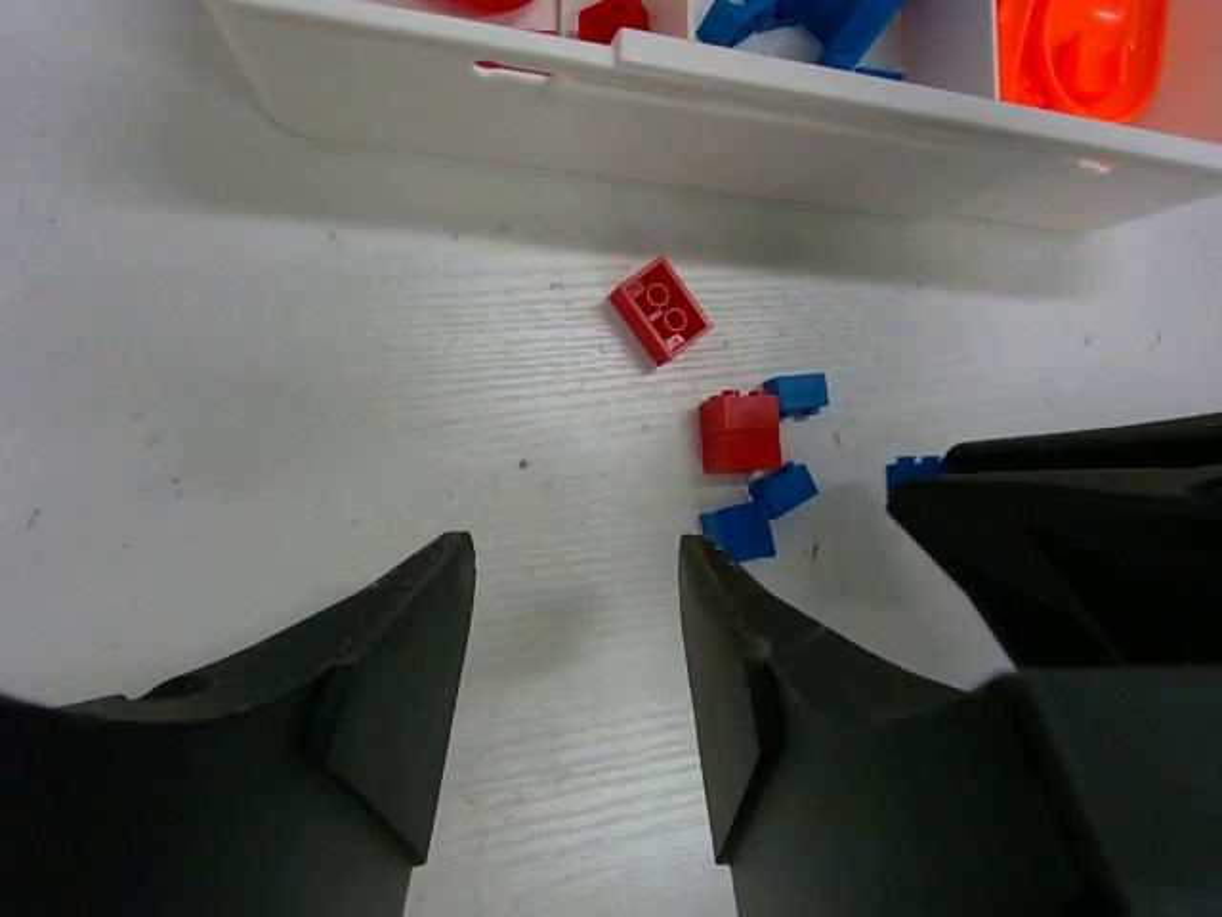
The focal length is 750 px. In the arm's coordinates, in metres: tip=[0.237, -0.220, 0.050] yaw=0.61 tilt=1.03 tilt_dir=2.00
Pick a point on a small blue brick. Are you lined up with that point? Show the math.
Small blue brick: pixel (804, 392)
Spot straight below the gripper: (544, 553)
Gap right in the image ~ 0.073 m
Gap up in the image ~ 0.044 m
Image right, in the arm's axes = (cos(yaw), sin(yaw)) = (cos(0.61), sin(0.61)) = (0.820, 0.573)
Image up, in the arm's axes = (-sin(yaw), cos(yaw)) = (-0.573, 0.820)
Move = gap right * image right + gap up * image up = 0.073 * (0.820, 0.573) + 0.044 * (-0.573, 0.820) = (0.035, 0.078) m
New position = tip + move = (0.237, -0.220) + (0.035, 0.078) = (0.272, -0.142) m
Length of the move = sqrt(0.035**2 + 0.078**2) = 0.085 m
Lined up (within 0.02 m)? 0.085 >= 0.02, so no
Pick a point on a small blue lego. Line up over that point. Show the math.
Small blue lego: pixel (787, 488)
Spot straight below the gripper: (544, 553)
Gap right in the image ~ 0.067 m
Gap up in the image ~ 0.018 m
Image right, in the arm's axes = (cos(yaw), sin(yaw)) = (cos(0.61), sin(0.61)) = (0.820, 0.573)
Image up, in the arm's axes = (-sin(yaw), cos(yaw)) = (-0.573, 0.820)
Move = gap right * image right + gap up * image up = 0.067 * (0.820, 0.573) + 0.018 * (-0.573, 0.820) = (0.045, 0.053) m
New position = tip + move = (0.237, -0.220) + (0.045, 0.053) = (0.282, -0.167) m
Length of the move = sqrt(0.045**2 + 0.053**2) = 0.070 m
Lined up before moving (within 0.02 m)? 0.070 >= 0.02, so no
